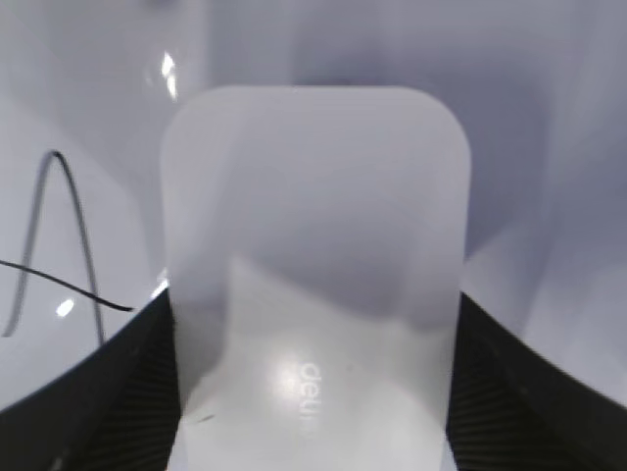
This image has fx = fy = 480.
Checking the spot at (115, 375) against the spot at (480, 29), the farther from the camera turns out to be the spot at (480, 29).
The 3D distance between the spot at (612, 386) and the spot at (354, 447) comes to 9.1 cm.
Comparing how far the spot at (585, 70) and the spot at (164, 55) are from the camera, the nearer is the spot at (585, 70).
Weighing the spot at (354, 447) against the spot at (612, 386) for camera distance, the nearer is the spot at (354, 447).
